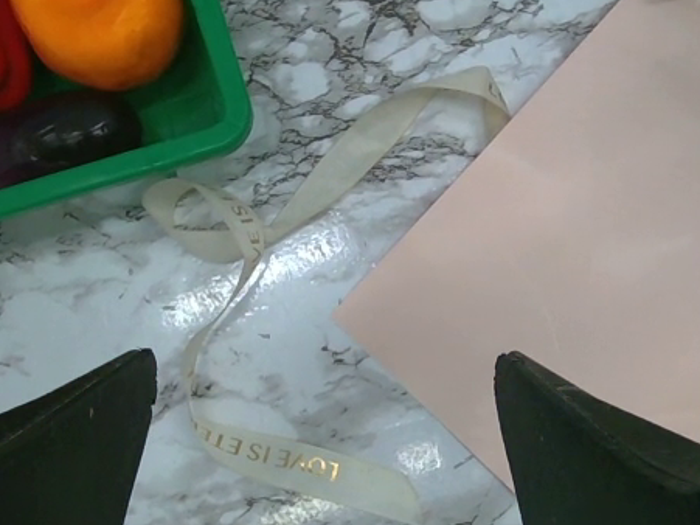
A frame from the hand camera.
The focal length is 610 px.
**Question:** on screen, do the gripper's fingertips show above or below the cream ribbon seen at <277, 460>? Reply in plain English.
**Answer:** In the camera image, the gripper's fingertips are above the cream ribbon seen at <277, 460>.

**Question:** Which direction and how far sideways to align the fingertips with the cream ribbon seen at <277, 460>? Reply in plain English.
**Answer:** The lateral shift required before the jaws line up with the cream ribbon seen at <277, 460> is 3.1 centimetres to the left.

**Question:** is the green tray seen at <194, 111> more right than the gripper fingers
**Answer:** no

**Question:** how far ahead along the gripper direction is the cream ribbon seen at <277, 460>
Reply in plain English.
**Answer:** Along the tool axis, the cream ribbon seen at <277, 460> sits beyond the tool tip by 5.5 centimetres.

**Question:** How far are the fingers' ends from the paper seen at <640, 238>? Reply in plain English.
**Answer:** From the end effector fingertips to the paper seen at <640, 238> it is 25.3 centimetres.

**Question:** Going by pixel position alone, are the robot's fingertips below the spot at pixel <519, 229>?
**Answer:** Yes.

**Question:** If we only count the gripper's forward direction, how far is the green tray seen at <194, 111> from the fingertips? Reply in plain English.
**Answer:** The gripper's remaining advance to be level with the green tray seen at <194, 111> is 20.0 centimetres.

